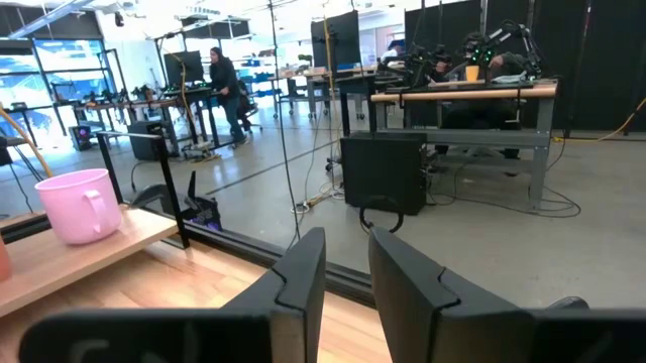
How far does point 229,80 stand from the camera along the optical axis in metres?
4.428

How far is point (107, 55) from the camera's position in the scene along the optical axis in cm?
464.0

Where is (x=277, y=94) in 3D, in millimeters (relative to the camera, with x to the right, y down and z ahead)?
(-677, -1412, 5142)

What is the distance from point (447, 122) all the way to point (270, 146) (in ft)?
9.264

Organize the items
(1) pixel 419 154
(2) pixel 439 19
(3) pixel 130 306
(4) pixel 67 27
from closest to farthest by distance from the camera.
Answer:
1. (3) pixel 130 306
2. (1) pixel 419 154
3. (2) pixel 439 19
4. (4) pixel 67 27

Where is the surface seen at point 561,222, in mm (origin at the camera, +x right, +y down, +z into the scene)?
(1682, 267, 2253)

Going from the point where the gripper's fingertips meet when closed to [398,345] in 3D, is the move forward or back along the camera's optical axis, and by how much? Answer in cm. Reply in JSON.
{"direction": "back", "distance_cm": 2.9}

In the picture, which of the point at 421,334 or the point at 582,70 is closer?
the point at 421,334

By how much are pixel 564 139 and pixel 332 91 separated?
2.795 meters

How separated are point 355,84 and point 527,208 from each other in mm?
1738

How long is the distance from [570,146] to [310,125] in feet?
11.693

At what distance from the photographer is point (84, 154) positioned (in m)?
4.675

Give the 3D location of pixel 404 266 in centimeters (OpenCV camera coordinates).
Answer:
(1.9, 1.9, 7.5)

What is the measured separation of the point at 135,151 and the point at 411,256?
535.2 cm

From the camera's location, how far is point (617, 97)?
3272 mm

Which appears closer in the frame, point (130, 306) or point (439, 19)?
point (130, 306)

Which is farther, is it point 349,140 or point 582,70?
point 582,70

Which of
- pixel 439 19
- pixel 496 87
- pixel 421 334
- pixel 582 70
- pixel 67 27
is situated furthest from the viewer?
pixel 67 27

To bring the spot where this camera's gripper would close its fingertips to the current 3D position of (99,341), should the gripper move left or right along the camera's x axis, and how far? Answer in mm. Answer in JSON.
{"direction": "left", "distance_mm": 34}

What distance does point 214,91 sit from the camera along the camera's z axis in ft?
14.433

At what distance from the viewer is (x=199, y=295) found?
39.4 cm

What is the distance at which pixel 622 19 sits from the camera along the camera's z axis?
3065 millimetres

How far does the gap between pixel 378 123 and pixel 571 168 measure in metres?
1.995

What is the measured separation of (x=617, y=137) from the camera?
154.12 inches

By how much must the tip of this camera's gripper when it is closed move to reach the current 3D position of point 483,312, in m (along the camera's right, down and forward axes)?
(0.016, 0.003, -0.056)

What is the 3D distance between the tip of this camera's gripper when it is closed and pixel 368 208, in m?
2.572

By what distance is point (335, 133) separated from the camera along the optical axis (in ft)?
16.092
